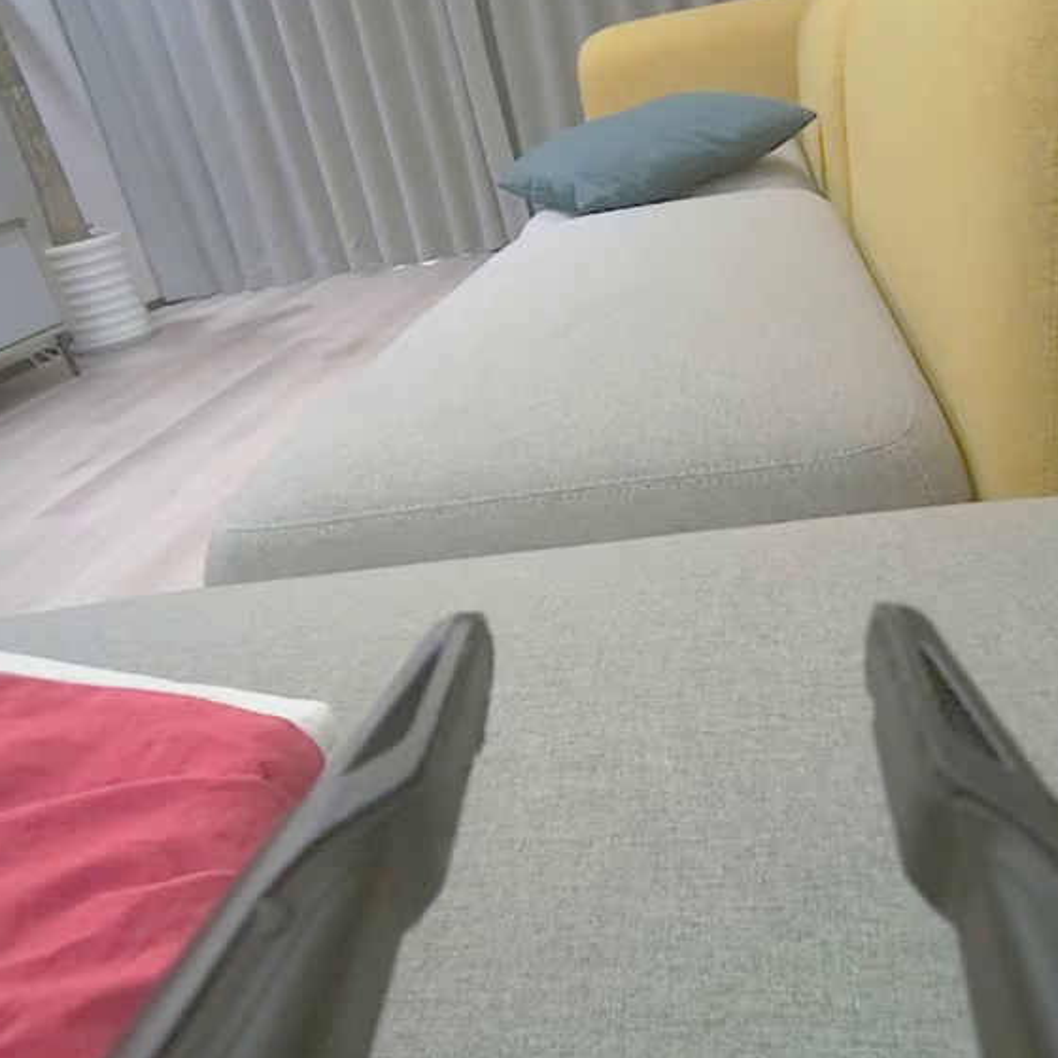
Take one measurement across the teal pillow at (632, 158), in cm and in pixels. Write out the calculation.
Actual size ≈ 54.3 cm
Edge pixels: (518, 196), (797, 106)
Apparent size = sqrt((797 - 518)^2 + (196 - 106)^2) = 293 px
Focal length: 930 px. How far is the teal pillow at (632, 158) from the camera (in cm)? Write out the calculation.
Depth = focal length * actual size / apparent size = 930 * 54.3 / 293 = 172.4 cm
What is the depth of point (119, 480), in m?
1.91
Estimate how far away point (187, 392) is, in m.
2.52
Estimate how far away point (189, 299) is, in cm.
393.8
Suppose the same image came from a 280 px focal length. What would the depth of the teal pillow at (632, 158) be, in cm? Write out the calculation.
Depth = focal length * actual size / apparent size = 280 * 54.3 / 293 = 51.9 cm
